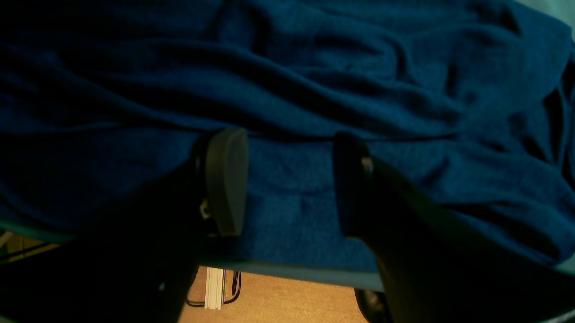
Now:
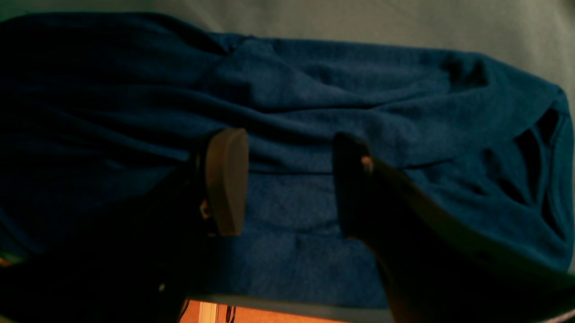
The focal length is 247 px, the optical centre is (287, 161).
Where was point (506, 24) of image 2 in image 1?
out of view
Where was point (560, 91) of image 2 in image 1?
out of view
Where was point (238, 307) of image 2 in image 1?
[243, 272]
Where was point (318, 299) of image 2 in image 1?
[325, 263]
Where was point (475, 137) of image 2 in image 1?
[501, 88]
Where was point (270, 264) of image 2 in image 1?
[274, 227]
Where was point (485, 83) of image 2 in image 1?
[517, 26]
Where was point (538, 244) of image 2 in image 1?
[560, 204]
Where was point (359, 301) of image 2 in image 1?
[368, 264]
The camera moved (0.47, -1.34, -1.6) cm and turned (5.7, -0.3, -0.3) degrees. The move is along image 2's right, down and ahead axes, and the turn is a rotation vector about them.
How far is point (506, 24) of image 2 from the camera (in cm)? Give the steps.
In image 1: out of view, so can't triangulate
Estimated depth ≈ 20.8 cm
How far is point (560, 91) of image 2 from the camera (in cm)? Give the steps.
In image 1: out of view, so can't triangulate
Estimated depth ≈ 18.5 cm
